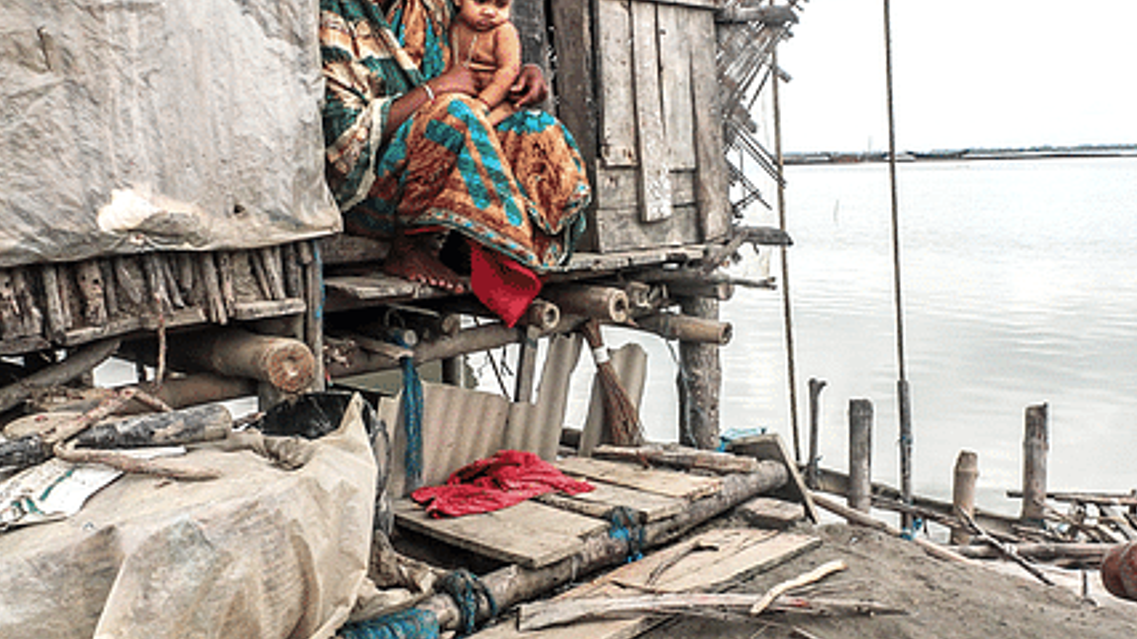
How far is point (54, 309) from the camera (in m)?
3.312
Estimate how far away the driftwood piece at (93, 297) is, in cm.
341.2
